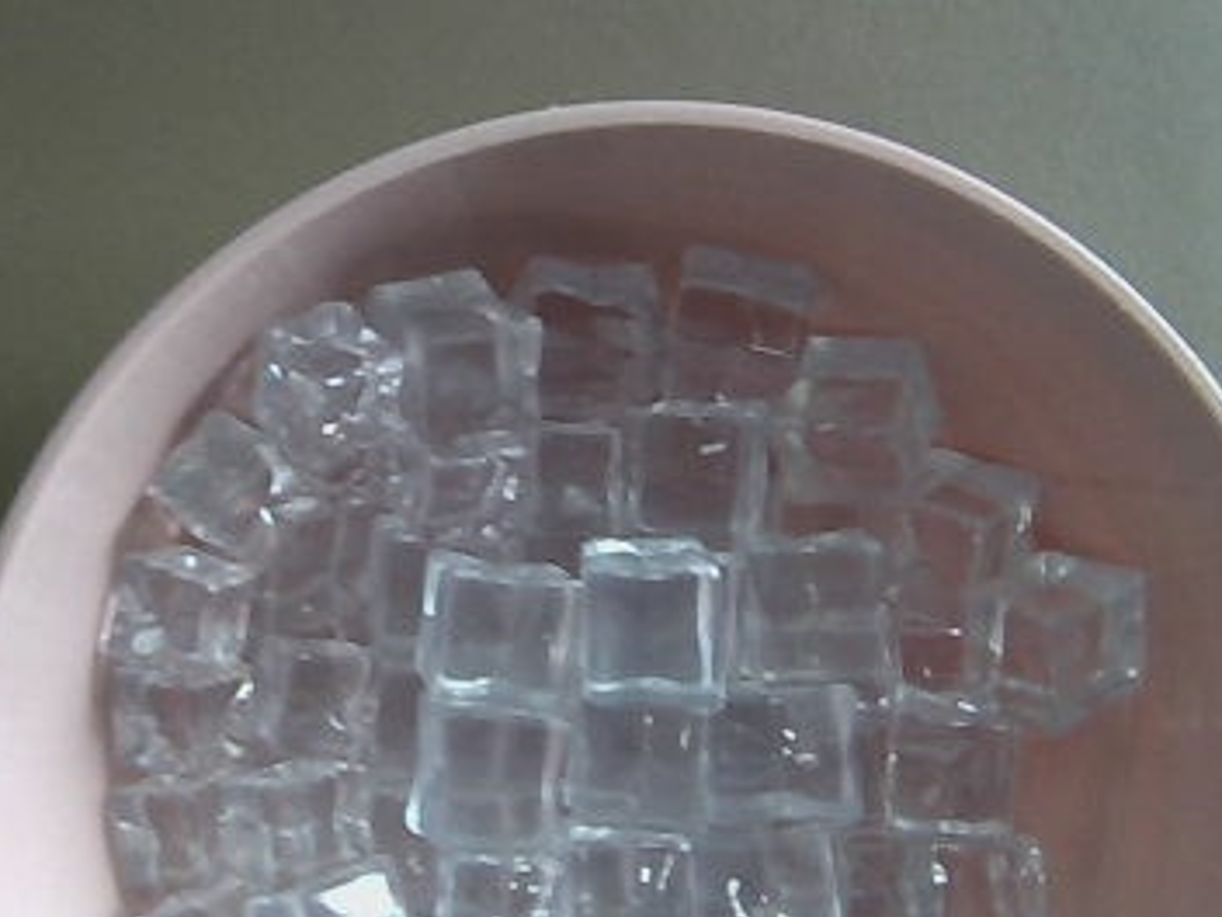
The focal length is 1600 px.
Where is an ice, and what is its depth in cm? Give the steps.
Pixel: (591, 307)
Opposite edges: (584, 262), (584, 415)
Apparent size = 415 − 262 = 153 px
Real size ≈ 2.6 cm
Depth = focal length × real size / apparent size = 1600 × 2.6 / 153 = 27.2 cm
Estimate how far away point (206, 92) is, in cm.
31.7
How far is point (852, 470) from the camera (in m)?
0.275
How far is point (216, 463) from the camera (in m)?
0.266
